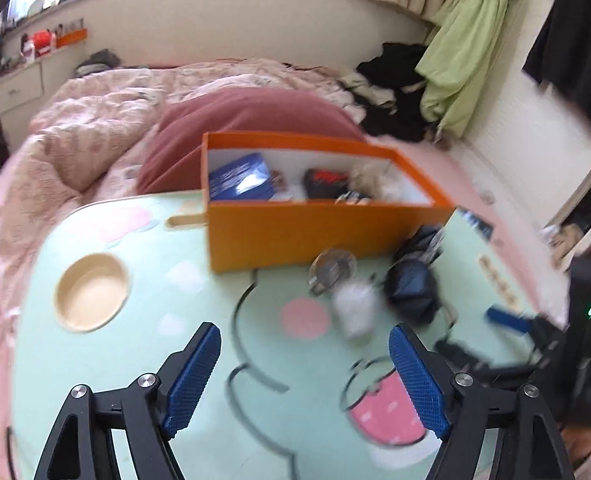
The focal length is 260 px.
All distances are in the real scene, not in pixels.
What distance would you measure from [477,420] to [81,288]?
266 millimetres

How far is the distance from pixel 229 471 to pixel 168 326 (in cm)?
10.6

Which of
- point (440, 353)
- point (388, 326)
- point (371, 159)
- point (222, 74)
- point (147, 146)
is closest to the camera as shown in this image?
point (440, 353)

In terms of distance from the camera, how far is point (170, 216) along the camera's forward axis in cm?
24.0

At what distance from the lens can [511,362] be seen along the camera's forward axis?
178 mm

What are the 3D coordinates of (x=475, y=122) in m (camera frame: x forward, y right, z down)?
(0.856, 0.777, -0.530)

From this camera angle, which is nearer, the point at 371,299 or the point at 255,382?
the point at 255,382

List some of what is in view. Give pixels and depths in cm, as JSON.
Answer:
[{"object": "maroon cushion", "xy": [254, 117], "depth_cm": 28.2}, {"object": "blue pack", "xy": [241, 181], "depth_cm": 23.6}, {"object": "orange box", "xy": [305, 232], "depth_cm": 19.2}]

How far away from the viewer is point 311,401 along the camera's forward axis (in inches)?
5.61

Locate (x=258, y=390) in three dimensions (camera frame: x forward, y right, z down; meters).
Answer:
(0.143, -0.024, 0.093)

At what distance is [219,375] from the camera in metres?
0.145

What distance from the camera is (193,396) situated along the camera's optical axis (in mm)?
73

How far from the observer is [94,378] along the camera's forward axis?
11.8 centimetres

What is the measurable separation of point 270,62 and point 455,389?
1280 mm

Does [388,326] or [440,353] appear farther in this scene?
[388,326]

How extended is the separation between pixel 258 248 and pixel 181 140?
0.189 m

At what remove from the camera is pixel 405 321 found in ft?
0.657

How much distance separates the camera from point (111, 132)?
0.381 metres
